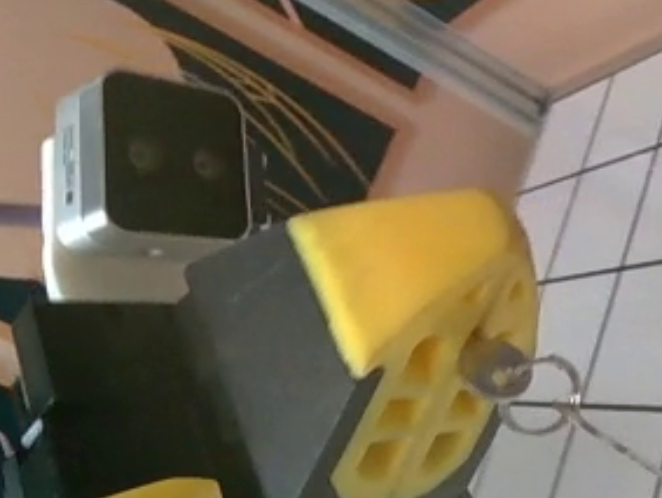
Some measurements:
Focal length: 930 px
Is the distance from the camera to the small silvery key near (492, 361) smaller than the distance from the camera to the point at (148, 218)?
Yes.
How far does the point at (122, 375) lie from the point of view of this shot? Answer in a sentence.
The image puts the point at (122, 375) at a depth of 8 in.
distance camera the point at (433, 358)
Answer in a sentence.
Measured from the camera, the point at (433, 358) is 7 in away.
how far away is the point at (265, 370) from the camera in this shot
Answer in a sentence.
The point at (265, 370) has a depth from the camera of 7 in.
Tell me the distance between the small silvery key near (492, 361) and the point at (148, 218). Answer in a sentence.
Taking depth into account, the small silvery key near (492, 361) and the point at (148, 218) are 4 in apart.
